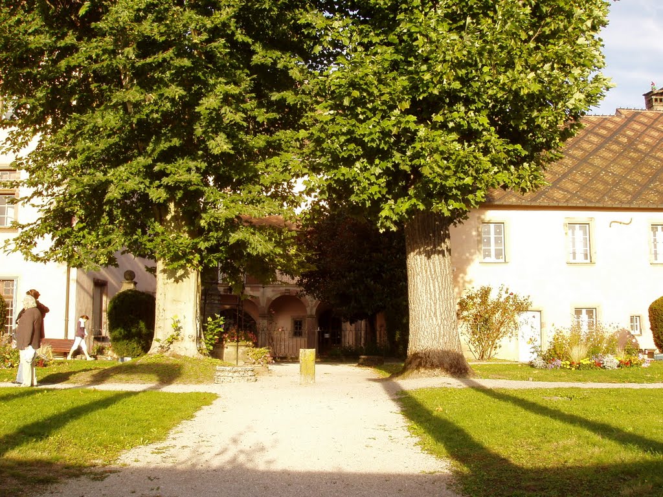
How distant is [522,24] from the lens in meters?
12.1

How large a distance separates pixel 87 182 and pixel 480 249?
13038 mm

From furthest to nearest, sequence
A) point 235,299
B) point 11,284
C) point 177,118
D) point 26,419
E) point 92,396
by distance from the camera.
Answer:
point 235,299
point 11,284
point 177,118
point 92,396
point 26,419

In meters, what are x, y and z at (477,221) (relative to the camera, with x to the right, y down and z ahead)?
(4.68, -0.86, 22.75)

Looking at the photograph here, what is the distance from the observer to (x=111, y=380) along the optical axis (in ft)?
45.4

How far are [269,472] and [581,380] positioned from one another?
8716mm

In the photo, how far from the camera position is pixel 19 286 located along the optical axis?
71.1 ft

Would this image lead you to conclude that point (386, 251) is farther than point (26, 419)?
Yes

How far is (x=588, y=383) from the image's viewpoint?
12.9 meters

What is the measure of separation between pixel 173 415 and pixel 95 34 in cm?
949

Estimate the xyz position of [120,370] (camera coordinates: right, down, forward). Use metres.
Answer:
(-4.36, 2.53, 14.68)

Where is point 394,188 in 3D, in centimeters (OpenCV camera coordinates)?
(118, -112, 1321)

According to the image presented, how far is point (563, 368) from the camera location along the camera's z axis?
1571 cm

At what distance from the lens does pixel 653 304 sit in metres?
21.8

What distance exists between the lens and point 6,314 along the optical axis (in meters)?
20.3

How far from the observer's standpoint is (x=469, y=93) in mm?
12023

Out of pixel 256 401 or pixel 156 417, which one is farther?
pixel 256 401

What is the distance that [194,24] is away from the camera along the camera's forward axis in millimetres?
13266

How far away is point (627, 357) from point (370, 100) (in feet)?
29.5

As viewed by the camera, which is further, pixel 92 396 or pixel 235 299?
pixel 235 299

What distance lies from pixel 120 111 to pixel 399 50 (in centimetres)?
554

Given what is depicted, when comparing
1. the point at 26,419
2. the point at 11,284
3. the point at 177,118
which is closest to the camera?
the point at 26,419

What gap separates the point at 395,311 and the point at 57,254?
37.4 feet
